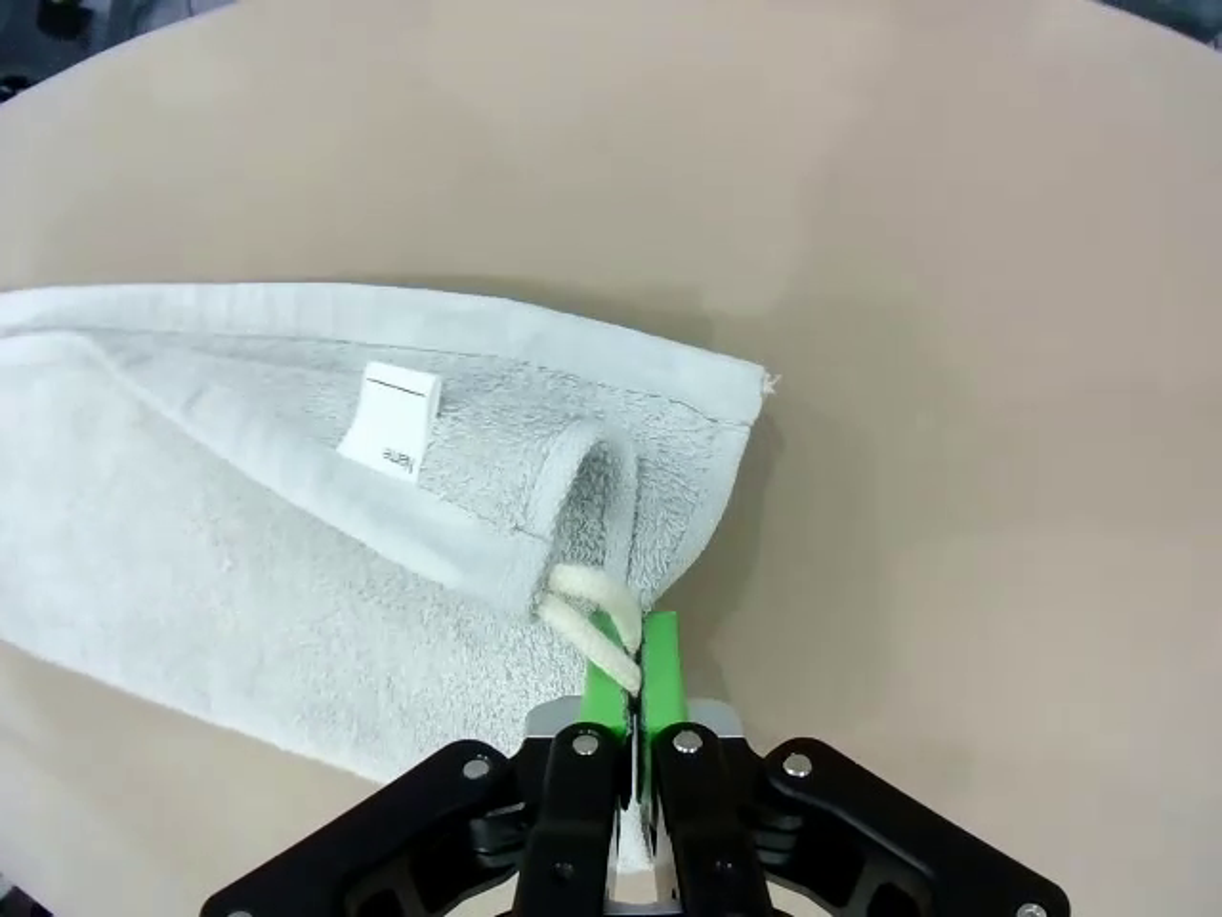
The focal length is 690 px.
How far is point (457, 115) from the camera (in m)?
0.182
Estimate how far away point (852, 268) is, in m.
0.174
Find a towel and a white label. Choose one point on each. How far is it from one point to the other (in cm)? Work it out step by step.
Towel: pixel (325, 602), depth ≈ 21.1 cm
White label: pixel (388, 434), depth ≈ 17.8 cm
Offset in the image plane ≈ 6.3 cm
Depth offset = 21.1 − 17.8 = 3.3 cm
Straight-line distance = √(offset in the image plane² + depth offset²) = √(6.3² + 3.3²) = 7.1 cm
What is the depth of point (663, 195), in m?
0.178
